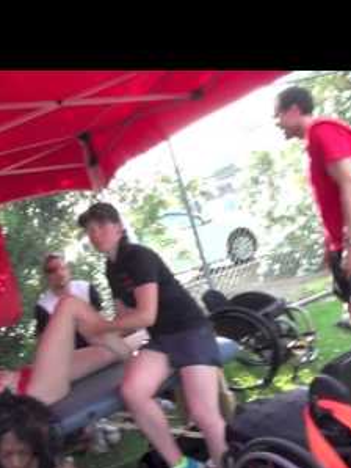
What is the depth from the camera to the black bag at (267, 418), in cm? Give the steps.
Opposite edges: (227, 424), (305, 424)
Actual span across the view ≈ 30.1 cm
Apparent span = 305 − 227 = 78 px
Focal length ≈ 640 px
Distance = focal length × actual span / apparent span = 640 × 30.1 / 78 = 247.0 cm
